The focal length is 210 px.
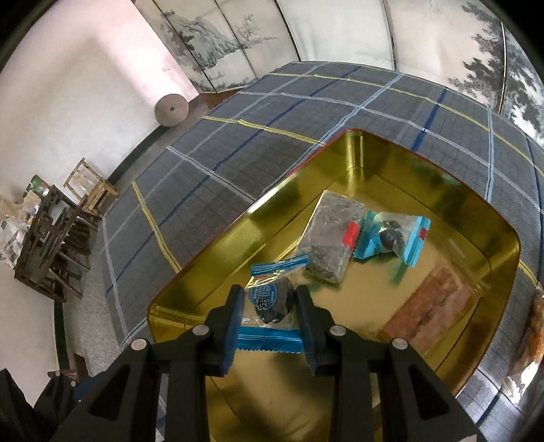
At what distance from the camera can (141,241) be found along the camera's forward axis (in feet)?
0.86

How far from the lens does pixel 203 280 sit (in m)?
0.16

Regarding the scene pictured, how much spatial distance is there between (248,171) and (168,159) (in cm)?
21.5

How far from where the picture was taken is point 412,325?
3.78 inches

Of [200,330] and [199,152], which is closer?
[200,330]

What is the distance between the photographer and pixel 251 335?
10.5 cm

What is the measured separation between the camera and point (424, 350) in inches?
3.42

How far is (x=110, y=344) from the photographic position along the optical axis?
0.93 m

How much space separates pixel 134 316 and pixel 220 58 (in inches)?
67.52

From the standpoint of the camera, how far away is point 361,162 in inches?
6.99

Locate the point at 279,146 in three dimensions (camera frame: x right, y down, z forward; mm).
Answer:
(15, -115, 254)

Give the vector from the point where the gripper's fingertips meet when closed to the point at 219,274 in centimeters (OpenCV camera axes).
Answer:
(-4.2, -0.4, 4.0)

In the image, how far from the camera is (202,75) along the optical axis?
55.65 inches

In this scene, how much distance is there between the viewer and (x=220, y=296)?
0.17 m

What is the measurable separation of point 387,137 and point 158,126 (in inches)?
120.70

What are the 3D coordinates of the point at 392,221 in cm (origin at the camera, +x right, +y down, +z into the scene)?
(8.7, -1.0, 12.7)

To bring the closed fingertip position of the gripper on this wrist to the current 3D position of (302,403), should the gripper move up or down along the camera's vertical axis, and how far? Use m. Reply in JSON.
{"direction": "down", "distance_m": 0.083}

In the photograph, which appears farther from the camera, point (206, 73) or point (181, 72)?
point (181, 72)

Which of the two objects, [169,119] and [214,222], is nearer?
[214,222]

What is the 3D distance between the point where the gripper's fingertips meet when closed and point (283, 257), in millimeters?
50

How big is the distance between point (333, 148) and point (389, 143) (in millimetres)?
49

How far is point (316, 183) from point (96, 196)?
2433 mm

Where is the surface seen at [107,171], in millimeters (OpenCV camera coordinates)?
(-2252, -897, 2206)

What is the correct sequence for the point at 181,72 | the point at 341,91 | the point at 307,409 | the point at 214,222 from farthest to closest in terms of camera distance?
1. the point at 181,72
2. the point at 341,91
3. the point at 214,222
4. the point at 307,409

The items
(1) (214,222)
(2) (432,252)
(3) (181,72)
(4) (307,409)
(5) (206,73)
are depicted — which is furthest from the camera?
(3) (181,72)

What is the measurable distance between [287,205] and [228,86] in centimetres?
175.5

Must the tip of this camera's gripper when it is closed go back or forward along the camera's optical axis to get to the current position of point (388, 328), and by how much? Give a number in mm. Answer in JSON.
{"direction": "back", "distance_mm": 23}
